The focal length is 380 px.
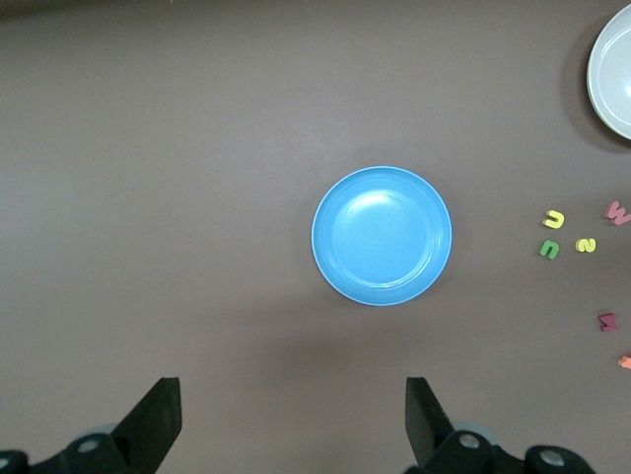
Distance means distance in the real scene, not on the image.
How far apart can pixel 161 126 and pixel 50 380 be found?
0.425 metres

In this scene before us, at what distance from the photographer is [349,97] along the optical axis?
54.8 centimetres

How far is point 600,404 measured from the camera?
576mm

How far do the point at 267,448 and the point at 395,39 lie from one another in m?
0.639

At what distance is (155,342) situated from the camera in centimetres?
57.8

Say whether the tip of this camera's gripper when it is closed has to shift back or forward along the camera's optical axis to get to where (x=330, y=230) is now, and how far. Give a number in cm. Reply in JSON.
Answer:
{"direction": "forward", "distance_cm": 38.7}

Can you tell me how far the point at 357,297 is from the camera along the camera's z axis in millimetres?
548

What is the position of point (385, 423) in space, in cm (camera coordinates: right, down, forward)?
(10.3, 27.8, 58.2)

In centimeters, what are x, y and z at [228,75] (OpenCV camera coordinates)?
(-13.0, -23.8, 54.8)

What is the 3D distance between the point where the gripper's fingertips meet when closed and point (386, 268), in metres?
0.409

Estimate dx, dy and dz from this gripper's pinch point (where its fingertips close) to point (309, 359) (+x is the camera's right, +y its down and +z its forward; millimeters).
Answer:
(-4, 117, 413)

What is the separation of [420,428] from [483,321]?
19.46 inches

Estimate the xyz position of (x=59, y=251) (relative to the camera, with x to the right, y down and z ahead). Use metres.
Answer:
(-0.390, 0.015, 0.570)

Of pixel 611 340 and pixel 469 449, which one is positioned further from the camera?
pixel 611 340

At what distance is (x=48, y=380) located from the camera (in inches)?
23.05

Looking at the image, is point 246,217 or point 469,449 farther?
point 246,217

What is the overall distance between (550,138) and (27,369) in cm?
86.0

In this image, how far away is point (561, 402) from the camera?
0.576 metres

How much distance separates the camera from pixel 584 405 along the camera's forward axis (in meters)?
0.576

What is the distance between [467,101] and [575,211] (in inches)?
8.93

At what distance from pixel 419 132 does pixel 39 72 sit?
55.8cm

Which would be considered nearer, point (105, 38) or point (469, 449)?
point (469, 449)

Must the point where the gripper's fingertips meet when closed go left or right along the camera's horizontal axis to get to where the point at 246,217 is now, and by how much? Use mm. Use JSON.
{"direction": "left", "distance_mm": 95}

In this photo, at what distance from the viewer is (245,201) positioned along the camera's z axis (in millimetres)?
561

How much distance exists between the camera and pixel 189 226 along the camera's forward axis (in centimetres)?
56.5
